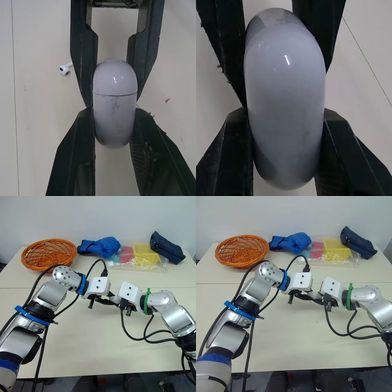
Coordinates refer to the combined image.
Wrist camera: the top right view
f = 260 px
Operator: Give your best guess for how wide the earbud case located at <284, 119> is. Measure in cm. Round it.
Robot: Just about 2 cm.
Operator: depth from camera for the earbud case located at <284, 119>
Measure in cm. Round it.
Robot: Its depth is about 7 cm.
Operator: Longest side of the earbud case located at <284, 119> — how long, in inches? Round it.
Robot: I'd say 2 in.
